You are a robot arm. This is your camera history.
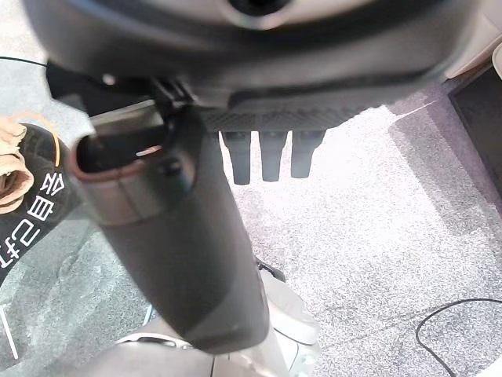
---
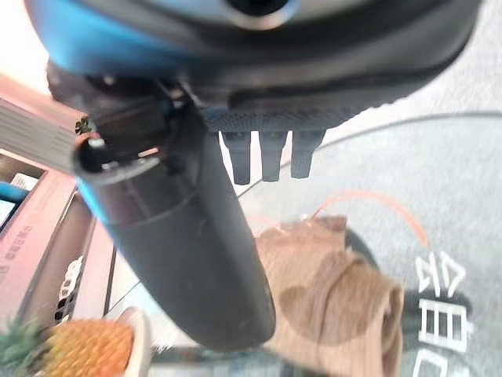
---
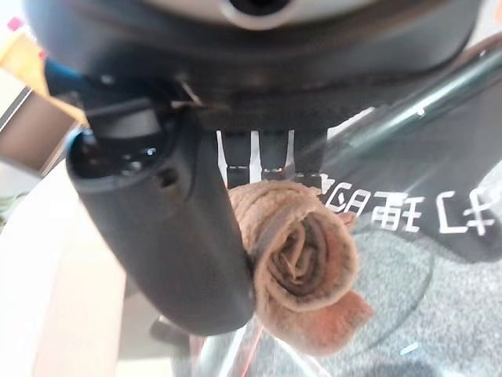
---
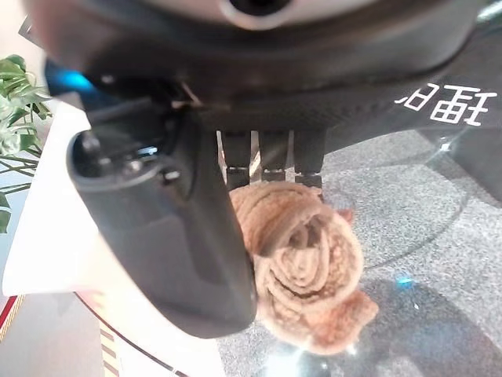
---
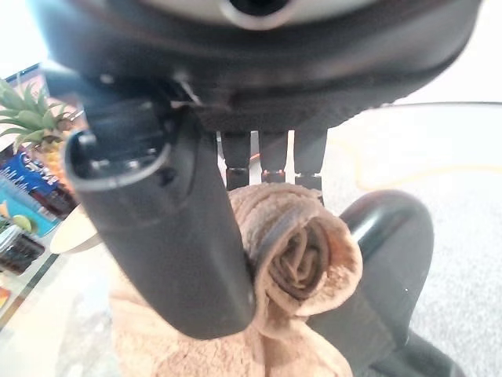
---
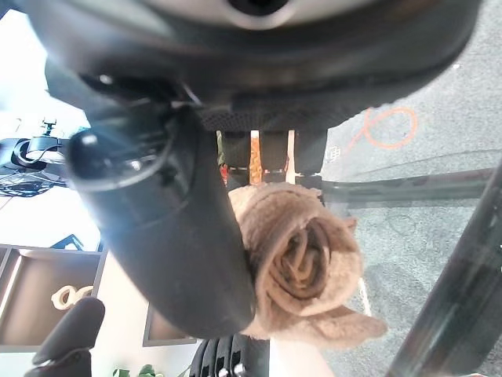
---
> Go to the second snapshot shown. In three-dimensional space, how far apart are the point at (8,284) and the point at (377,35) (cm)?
189.1
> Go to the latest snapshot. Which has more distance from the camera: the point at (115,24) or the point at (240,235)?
point at (240,235)
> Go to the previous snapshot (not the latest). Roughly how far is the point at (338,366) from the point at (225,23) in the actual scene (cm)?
11.9
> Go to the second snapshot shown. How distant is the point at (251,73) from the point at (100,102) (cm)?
3.5
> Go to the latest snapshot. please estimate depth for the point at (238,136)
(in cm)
11.9
